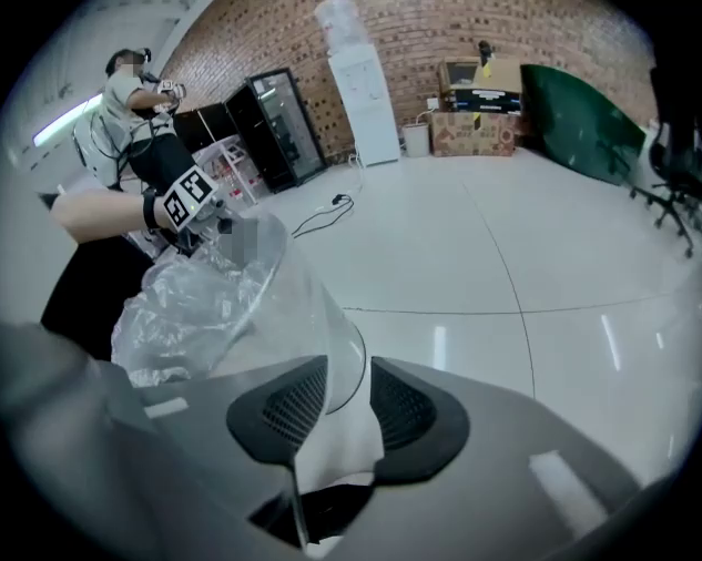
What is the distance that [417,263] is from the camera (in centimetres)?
46.5

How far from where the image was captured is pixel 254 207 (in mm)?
1519

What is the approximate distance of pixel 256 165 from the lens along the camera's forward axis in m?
1.360

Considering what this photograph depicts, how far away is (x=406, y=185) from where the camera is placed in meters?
0.790

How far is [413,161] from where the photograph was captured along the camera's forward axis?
1010 mm

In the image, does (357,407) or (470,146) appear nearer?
(357,407)

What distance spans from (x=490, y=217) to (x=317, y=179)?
55.10 inches

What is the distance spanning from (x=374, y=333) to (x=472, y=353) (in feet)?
0.718

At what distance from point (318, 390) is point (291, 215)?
1081 millimetres

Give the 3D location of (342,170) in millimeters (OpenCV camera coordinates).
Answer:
(-79, -987, 1328)

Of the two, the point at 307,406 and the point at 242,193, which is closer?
the point at 307,406

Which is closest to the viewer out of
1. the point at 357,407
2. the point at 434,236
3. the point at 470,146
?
the point at 357,407

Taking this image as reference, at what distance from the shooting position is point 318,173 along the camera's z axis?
147.9 centimetres

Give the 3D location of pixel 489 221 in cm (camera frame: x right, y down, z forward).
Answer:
(49.2, -20.8, 47.4)

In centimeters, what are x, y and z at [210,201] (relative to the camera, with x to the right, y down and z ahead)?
(-25.9, -14.4, 23.4)

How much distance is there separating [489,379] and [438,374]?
309mm

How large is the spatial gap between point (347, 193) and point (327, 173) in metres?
0.699

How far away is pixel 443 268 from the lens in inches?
16.81

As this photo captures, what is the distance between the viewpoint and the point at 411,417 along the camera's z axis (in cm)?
6.7

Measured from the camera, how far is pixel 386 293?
17.24 inches

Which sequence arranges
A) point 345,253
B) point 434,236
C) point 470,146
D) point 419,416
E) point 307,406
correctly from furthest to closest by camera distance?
point 470,146, point 345,253, point 434,236, point 307,406, point 419,416

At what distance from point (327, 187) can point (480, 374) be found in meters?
1.278

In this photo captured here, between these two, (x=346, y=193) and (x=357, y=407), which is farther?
(x=346, y=193)
